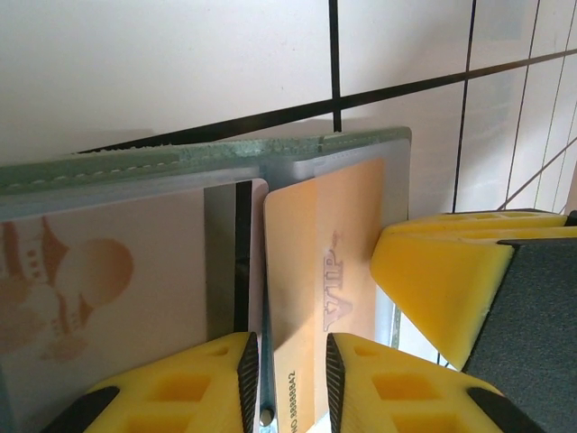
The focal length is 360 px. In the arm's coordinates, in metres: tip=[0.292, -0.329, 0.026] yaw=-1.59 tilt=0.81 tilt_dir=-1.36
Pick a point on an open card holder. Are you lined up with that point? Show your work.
Open card holder: pixel (135, 167)
Spot straight below the gripper: (277, 339)
Offset right in the picture ≈ -0.029 m
Offset up in the picture ≈ 0.049 m
Picture right, in the arm's axes = (cos(yaw), sin(yaw)) = (cos(-1.59), sin(-1.59)) = (-0.019, -1.000)
Picture up, in the arm's axes = (-sin(yaw), cos(yaw)) = (1.000, -0.019)
Move = offset right × picture right + offset up × picture up = -0.029 × (-0.019, -1.000) + 0.049 × (1.000, -0.019) = (0.050, 0.028) m
Goal = tip + move = (0.292, -0.329) + (0.050, 0.028) = (0.342, -0.301) m
Length of the move = √(0.050² + 0.028²) = 0.057 m
Lined up (within 0.02 m)? 0.057 ≥ 0.02, so no
